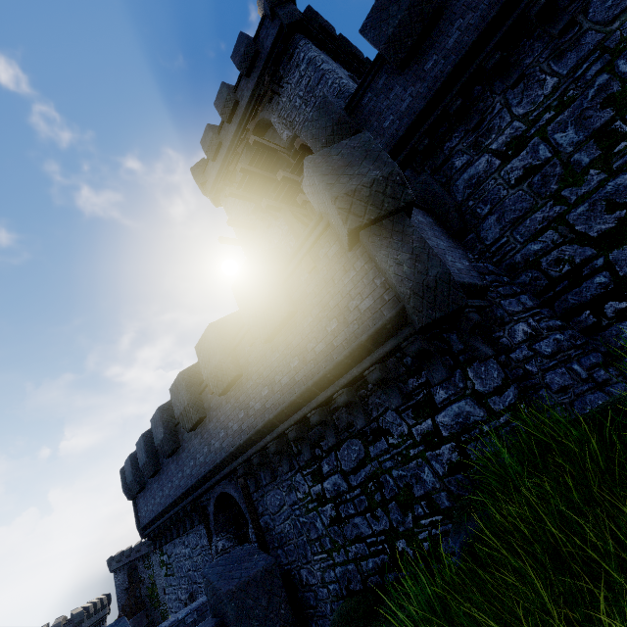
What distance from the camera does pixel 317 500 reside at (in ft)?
24.5

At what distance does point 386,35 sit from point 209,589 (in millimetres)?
14247

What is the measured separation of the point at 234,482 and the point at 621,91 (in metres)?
13.4

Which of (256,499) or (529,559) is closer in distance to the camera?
(529,559)

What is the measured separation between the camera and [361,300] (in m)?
5.82

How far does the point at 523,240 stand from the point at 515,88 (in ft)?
10.8

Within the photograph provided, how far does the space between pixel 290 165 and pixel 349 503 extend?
13280 millimetres

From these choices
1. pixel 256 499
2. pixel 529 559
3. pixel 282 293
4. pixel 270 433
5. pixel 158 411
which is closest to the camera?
pixel 529 559

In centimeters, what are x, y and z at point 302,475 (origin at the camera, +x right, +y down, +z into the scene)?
(-28, 407, 788)

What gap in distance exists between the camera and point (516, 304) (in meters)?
6.17

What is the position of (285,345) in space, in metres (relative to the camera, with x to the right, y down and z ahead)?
(-0.67, 0.76, 7.50)

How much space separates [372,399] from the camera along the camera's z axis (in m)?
6.27

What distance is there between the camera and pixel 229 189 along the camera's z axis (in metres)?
14.8

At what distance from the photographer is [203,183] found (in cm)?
2058

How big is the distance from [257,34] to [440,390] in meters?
19.5

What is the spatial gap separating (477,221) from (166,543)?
1884 centimetres

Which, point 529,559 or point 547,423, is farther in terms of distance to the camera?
point 547,423

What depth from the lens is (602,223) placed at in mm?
5828

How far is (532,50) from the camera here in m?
6.55

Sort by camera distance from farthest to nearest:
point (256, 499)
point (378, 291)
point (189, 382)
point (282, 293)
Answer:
point (189, 382), point (256, 499), point (282, 293), point (378, 291)

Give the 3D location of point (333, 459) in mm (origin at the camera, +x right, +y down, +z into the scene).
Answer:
(454, 3309, 7082)

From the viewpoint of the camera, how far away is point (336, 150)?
5926 millimetres

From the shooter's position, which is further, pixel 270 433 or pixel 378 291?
pixel 270 433
